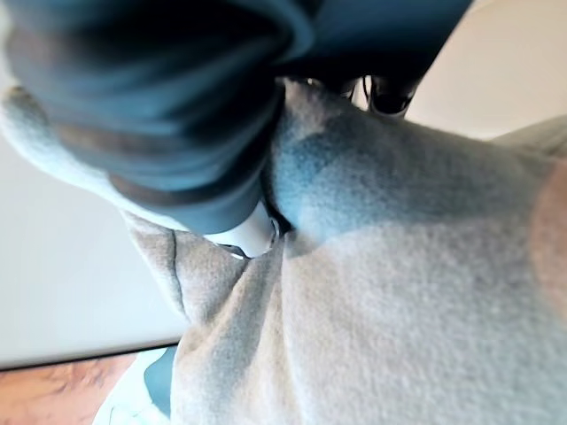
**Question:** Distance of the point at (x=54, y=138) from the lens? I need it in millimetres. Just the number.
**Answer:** 63

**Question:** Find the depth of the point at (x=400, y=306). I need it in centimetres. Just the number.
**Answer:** 7.3

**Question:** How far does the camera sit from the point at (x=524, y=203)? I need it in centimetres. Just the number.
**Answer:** 6.3

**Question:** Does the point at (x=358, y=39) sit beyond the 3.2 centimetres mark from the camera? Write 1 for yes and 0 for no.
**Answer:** 1

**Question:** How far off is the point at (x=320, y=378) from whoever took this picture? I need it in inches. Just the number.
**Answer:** 3.3

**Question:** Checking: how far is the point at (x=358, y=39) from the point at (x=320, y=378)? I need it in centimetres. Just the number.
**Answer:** 8.9

